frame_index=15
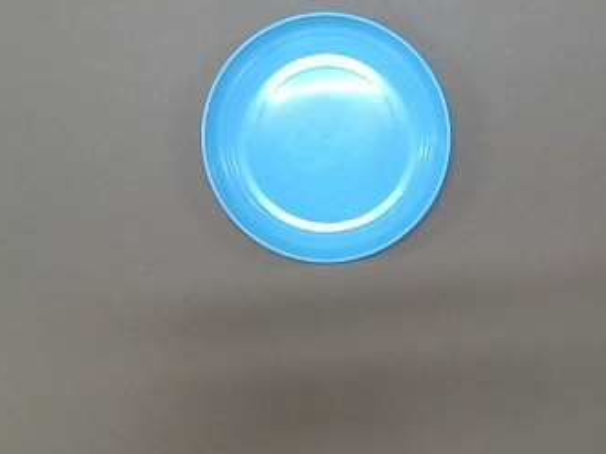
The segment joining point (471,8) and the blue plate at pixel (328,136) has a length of 154 mm.
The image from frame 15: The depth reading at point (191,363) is 620 mm.
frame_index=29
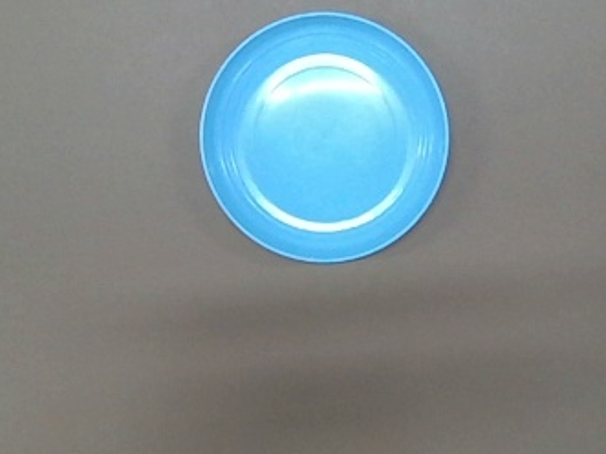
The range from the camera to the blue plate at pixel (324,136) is 582 mm.
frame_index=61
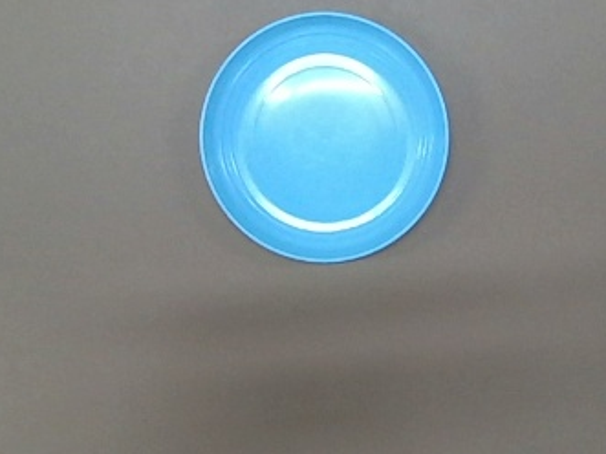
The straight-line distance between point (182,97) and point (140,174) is 74 mm.
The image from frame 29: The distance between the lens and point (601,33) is 563 mm.
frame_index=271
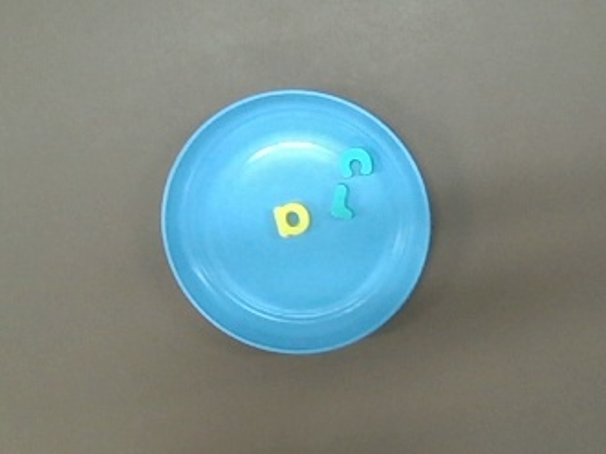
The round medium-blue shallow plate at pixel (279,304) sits 552 mm from the camera.
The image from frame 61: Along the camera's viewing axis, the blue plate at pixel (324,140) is 582 mm out.
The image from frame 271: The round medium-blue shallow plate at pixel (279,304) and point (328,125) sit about 143 mm from each other.
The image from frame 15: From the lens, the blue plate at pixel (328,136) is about 582 mm away.
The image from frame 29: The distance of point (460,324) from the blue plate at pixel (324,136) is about 196 mm.
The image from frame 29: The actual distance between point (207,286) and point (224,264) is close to 24 mm.
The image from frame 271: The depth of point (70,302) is 571 mm.
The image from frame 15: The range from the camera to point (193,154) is 596 mm.
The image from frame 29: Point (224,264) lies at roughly 607 mm from the camera.
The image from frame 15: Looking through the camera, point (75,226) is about 610 mm away.
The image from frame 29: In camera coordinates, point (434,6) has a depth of 569 mm.
